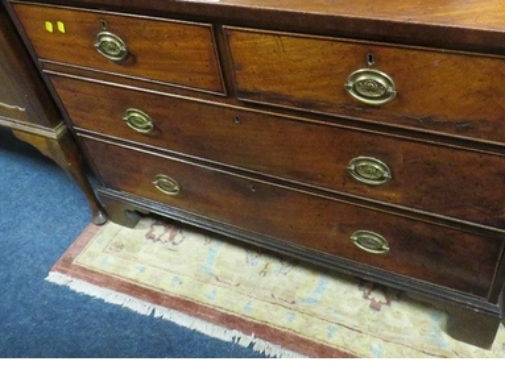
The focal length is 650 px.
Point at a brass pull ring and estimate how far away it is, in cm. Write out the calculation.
Pixel: (371, 87)
Opposite edges: (346, 82), (396, 92)
Size in the image = √((396 − 346)² + (92 − 82)²) = 51 px
True size ≈ 7.9 cm
Depth = focal length × true size ÷ size in the image = 650 × 7.9 ÷ 51 = 100.7 cm
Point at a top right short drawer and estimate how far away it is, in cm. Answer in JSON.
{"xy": [397, 86], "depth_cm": 98.4}
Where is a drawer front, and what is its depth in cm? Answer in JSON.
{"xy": [309, 150], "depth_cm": 114.8}
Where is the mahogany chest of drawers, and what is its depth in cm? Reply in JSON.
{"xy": [321, 77], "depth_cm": 102.5}
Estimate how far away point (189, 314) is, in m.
1.404
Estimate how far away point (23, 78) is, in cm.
132.7
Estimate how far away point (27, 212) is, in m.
1.696
